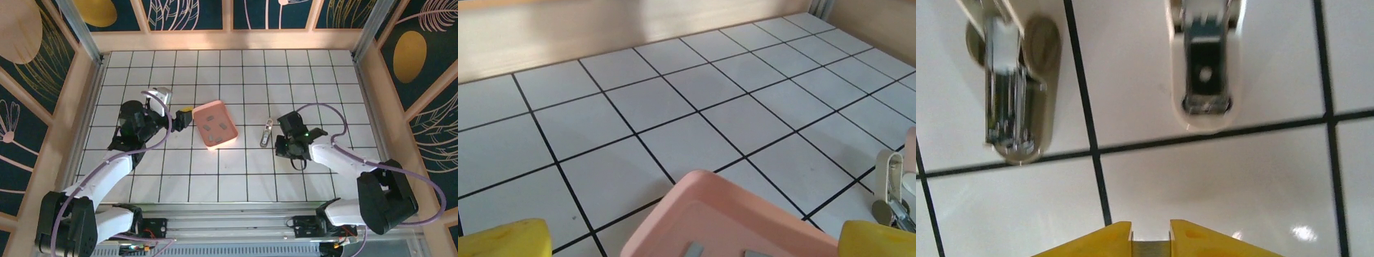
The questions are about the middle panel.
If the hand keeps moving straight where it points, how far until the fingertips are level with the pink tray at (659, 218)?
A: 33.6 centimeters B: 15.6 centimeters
B
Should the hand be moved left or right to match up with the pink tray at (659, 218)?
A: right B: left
B
